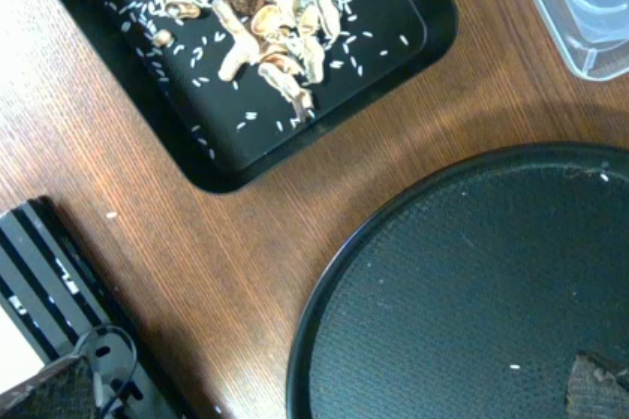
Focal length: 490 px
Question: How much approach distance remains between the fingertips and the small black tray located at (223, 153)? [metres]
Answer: Approx. 0.241 metres

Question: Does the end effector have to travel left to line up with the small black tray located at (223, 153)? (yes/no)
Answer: Yes

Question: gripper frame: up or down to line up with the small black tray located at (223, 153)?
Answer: Down

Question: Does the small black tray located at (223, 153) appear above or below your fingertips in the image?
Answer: Above

